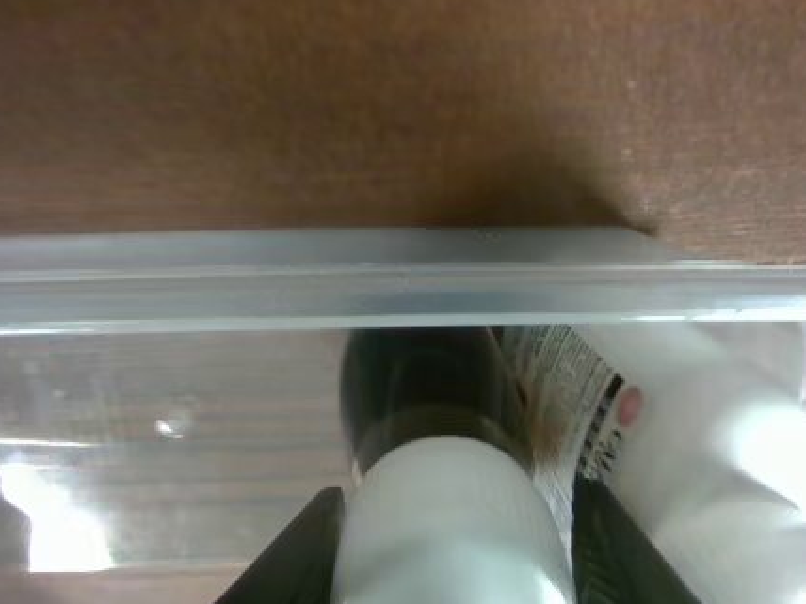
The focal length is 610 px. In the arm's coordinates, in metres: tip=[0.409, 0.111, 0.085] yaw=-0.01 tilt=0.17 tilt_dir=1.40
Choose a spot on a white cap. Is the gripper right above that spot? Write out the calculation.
White cap: at (451, 559)
Going straight down, the gripper lands at: (428, 334)
Gap right in the picture ≈ 0.002 m
Gap up in the picture ≈ 0.011 m (as if seen from straight overhead; perspective puts the point's pixel below the landing spot)
Picture right, in the arm's axes = (cos(yaw), sin(yaw)) = (cos(-0.01), sin(-0.01)) = (1.000, -0.010)
Picture up, in the arm's axes = (-sin(yaw), cos(yaw)) = (0.010, 1.000)
Move = gap right × picture right + gap up × picture up = 0.002 × (1.000, -0.010) + 0.011 × (0.010, 1.000) = (0.002, 0.011) m
New position = tip + move = (0.409, 0.111) + (0.002, 0.011) = (0.411, 0.122) m
Distance to move = √(0.002² + 0.011²) = 0.011 m
Lined up (within 0.02 m)? 0.011 < 0.02, so yes
